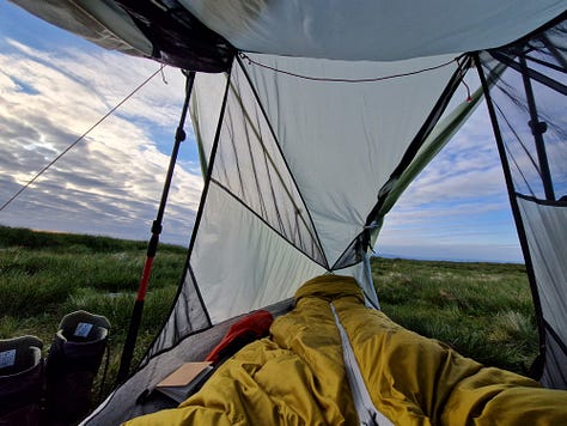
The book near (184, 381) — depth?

I'd say 78.0 cm.

